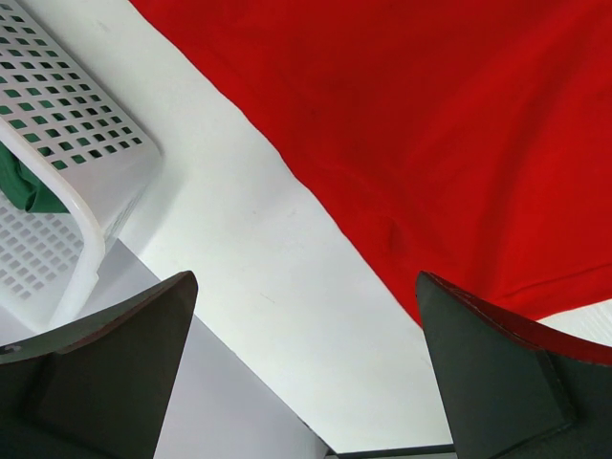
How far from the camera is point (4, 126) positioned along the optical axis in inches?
7.60

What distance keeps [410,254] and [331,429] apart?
285 millimetres

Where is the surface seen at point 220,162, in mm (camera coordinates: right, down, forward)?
(-67, -56, 287)

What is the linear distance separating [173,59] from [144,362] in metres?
0.222

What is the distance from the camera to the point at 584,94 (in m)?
0.170

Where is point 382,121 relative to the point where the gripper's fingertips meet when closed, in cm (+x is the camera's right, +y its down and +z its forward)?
(4.4, -8.3, 6.7)

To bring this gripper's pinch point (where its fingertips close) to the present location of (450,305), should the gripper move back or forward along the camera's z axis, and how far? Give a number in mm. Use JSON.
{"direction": "back", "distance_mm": 37}

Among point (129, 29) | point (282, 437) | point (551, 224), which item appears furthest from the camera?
point (282, 437)

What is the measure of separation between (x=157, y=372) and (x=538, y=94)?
201 mm

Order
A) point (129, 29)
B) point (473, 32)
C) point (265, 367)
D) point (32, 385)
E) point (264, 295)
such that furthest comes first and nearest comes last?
point (265, 367) → point (264, 295) → point (129, 29) → point (473, 32) → point (32, 385)

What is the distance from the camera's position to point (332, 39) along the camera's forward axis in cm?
20.3

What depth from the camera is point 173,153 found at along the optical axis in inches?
11.96

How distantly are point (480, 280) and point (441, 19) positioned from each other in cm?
15.5

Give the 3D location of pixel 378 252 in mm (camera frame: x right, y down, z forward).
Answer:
(50, 12, 269)

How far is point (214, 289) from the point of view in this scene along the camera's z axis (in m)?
0.383

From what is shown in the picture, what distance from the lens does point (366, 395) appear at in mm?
371

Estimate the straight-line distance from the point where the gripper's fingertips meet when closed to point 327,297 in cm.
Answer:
17.3

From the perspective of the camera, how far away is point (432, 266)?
0.254 meters

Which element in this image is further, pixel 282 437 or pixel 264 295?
pixel 282 437

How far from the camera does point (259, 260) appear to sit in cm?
33.0

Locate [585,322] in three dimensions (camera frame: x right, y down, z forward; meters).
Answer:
(0.173, 0.054, 0.231)

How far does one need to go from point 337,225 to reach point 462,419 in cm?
17.9

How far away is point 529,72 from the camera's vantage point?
0.573 ft

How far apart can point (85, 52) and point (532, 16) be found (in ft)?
0.976

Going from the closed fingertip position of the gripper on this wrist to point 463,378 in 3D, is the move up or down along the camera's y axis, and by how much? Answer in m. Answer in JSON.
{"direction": "down", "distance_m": 0.023}

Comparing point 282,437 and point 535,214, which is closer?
point 535,214

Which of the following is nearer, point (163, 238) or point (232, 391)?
point (163, 238)
